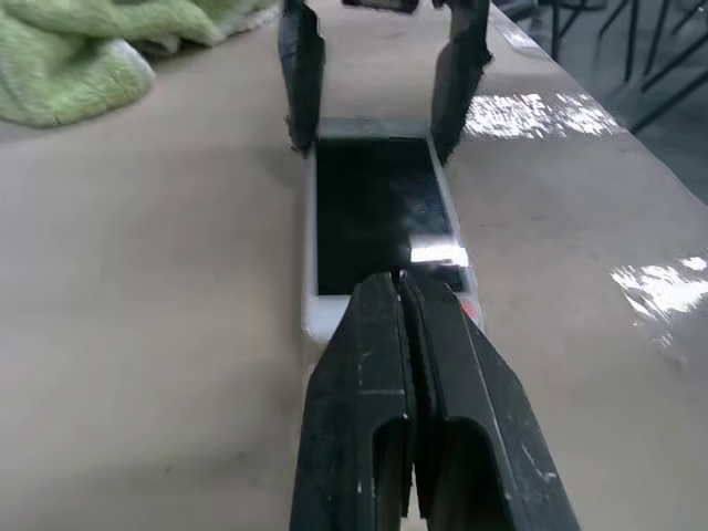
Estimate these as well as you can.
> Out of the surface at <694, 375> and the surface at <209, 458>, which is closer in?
The surface at <209, 458>.
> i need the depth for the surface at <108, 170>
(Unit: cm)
19.8 centimetres.
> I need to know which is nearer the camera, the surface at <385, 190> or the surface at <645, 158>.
The surface at <385, 190>.
